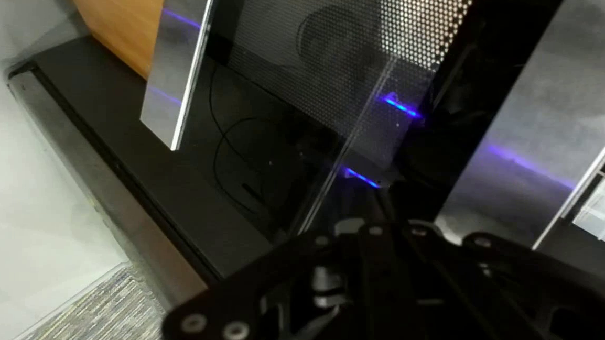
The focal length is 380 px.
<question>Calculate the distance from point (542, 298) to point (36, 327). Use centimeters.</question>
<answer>197.1 centimeters</answer>
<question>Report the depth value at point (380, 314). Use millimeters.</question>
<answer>80 millimeters</answer>
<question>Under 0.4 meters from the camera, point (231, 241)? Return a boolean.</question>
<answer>False</answer>
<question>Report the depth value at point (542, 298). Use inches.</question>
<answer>4.1 inches</answer>
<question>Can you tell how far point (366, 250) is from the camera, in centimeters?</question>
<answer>11.2 centimeters</answer>
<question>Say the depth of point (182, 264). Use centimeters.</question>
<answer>55.8 centimeters</answer>
